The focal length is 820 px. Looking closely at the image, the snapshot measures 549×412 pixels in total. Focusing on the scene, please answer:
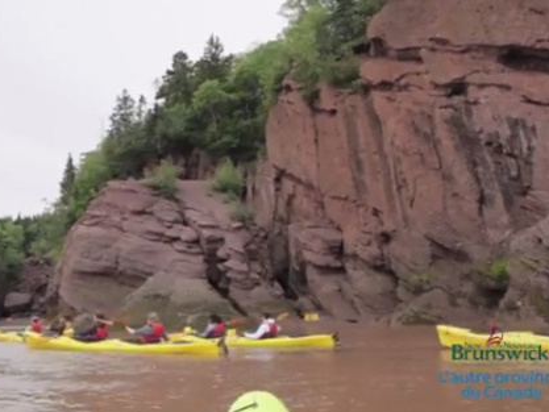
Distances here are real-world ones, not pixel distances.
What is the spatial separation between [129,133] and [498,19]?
27.3m

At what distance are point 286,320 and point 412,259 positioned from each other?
6281 mm

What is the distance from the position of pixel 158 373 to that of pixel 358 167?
20727mm

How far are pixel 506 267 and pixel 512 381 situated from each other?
15113 mm

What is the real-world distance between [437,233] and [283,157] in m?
11.3

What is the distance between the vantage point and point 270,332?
75.4 ft

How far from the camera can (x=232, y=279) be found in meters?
37.0

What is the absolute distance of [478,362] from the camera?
631 inches

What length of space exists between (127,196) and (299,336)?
18.7 m

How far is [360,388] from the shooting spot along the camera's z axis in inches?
493

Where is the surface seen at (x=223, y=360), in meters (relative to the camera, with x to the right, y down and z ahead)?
(-1.21, 3.62, 19.35)

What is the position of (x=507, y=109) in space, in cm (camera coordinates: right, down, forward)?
(808, -333, 2880)

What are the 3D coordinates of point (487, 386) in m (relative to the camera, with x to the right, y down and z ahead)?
(3.10, 2.62, 12.05)

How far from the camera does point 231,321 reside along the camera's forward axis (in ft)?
101

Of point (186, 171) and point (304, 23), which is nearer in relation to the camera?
point (304, 23)

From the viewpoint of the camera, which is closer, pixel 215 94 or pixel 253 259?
pixel 253 259

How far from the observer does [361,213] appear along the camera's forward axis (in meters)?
35.2

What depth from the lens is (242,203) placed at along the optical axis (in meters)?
43.4

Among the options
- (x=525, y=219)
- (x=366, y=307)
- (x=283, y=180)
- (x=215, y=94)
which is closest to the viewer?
(x=525, y=219)

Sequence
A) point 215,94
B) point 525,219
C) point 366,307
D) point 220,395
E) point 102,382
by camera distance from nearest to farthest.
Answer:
point 220,395 < point 102,382 < point 525,219 < point 366,307 < point 215,94

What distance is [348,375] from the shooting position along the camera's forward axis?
14503 millimetres

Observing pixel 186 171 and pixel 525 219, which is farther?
pixel 186 171

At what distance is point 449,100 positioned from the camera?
3072cm
